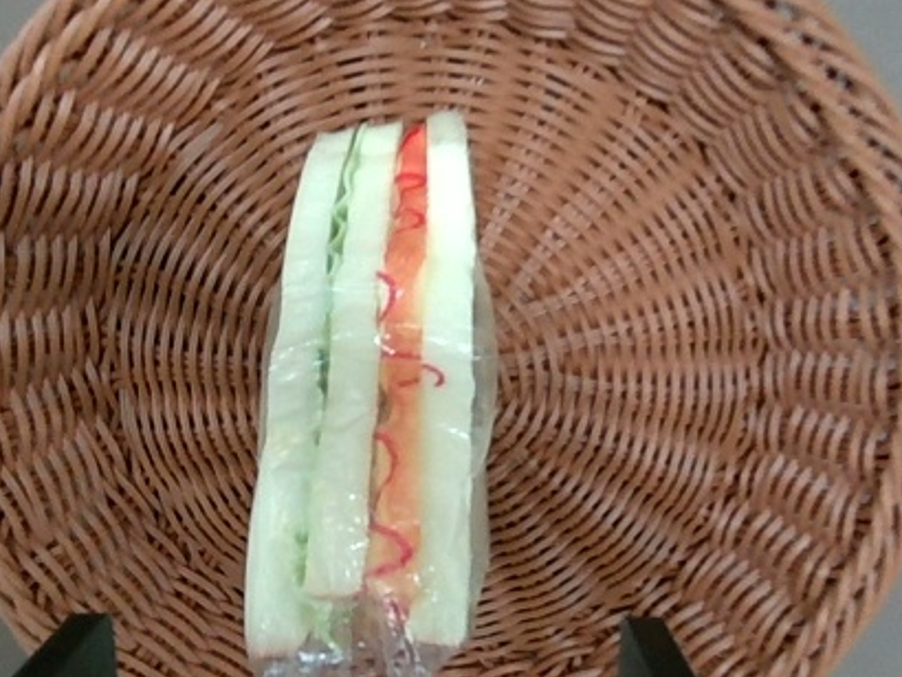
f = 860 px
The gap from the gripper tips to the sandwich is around 2 inches.
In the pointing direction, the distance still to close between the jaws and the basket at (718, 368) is 5 inches.
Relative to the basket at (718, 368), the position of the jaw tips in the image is lower.
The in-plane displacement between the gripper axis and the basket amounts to 4 inches right and 1 inch up.
